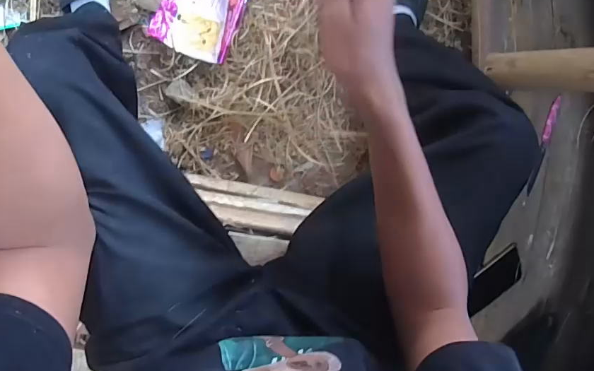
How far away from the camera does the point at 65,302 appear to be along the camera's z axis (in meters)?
0.250

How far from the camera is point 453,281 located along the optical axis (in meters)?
0.362

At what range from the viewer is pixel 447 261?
0.363m

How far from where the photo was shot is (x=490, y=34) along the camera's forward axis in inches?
26.05

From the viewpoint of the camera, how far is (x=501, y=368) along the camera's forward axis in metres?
0.285

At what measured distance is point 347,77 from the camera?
335mm

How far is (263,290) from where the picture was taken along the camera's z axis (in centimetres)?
43.0

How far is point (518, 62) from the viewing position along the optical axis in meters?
0.592

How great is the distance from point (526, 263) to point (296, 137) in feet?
1.729

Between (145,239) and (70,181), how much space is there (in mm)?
127

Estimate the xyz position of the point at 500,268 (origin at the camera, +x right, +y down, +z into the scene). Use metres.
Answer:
(0.372, 0.145, 0.709)

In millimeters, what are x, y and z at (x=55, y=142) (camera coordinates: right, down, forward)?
(-140, -25, 224)

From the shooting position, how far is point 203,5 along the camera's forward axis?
29.56 inches

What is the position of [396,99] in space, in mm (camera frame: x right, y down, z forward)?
(83, -68, 345)

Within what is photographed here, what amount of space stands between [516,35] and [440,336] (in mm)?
574
